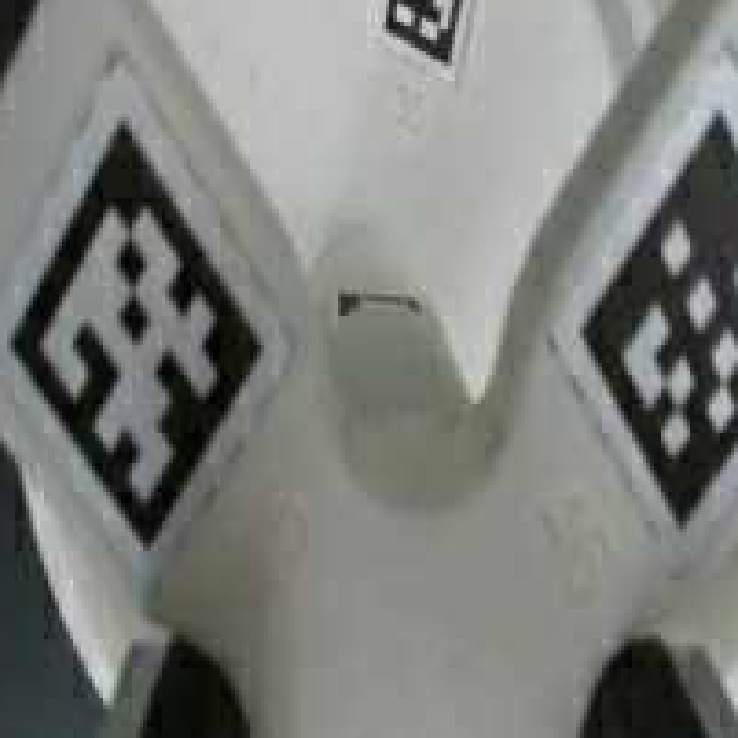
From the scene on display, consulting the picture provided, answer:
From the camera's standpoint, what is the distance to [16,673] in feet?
0.634

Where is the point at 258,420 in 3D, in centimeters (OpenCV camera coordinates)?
(-1.2, 0.3, 6.6)

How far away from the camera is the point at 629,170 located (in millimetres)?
61

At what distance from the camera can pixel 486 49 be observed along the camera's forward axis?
6.50 inches

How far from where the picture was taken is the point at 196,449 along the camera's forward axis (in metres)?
0.065

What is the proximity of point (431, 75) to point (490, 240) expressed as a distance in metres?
0.033

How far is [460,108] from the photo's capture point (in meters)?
0.168

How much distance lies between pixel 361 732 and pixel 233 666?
0.056ft

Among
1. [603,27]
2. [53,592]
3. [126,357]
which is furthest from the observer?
[53,592]

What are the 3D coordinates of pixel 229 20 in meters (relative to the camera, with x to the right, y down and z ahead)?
(-0.038, -0.054, 0.159)

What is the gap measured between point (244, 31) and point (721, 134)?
0.420 feet

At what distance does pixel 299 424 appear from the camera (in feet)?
0.219

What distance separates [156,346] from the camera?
62 millimetres

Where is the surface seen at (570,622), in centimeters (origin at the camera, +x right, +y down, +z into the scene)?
(2.5, 1.8, 7.3)

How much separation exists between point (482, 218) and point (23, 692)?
173 millimetres

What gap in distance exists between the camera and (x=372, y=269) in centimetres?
16.8

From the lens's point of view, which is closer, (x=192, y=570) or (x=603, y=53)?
(x=192, y=570)

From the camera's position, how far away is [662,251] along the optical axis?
6.2cm

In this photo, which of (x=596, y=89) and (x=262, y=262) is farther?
(x=596, y=89)

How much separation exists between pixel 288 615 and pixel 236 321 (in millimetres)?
22

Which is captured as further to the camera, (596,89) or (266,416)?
(596,89)

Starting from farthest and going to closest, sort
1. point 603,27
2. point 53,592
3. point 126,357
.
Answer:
point 53,592 > point 603,27 > point 126,357
